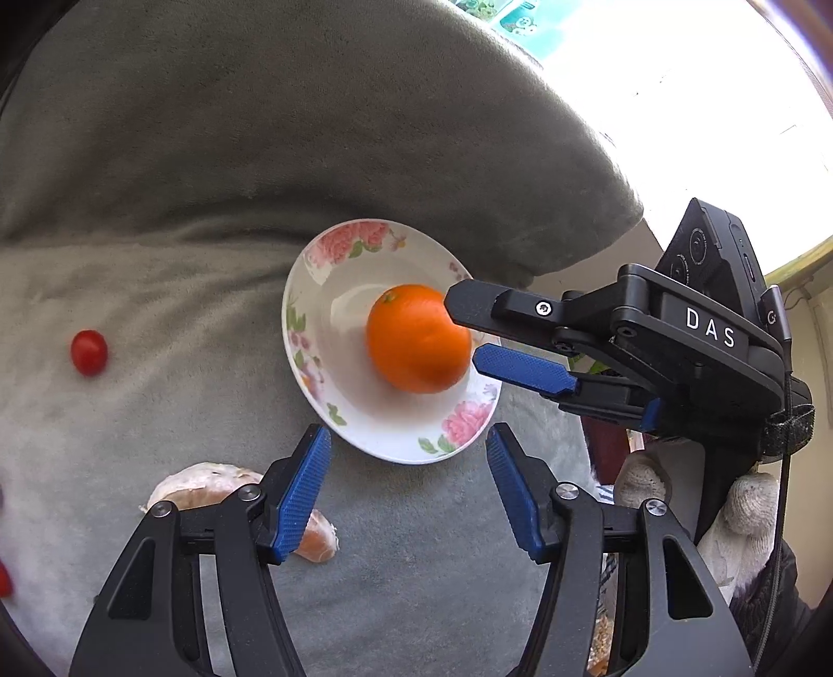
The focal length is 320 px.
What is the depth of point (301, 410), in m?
0.185
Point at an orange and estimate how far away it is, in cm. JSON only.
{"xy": [417, 349], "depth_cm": 18.5}
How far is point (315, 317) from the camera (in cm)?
19.3
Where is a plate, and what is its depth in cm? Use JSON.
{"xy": [354, 262], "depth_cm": 22.6}
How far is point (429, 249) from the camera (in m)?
0.261
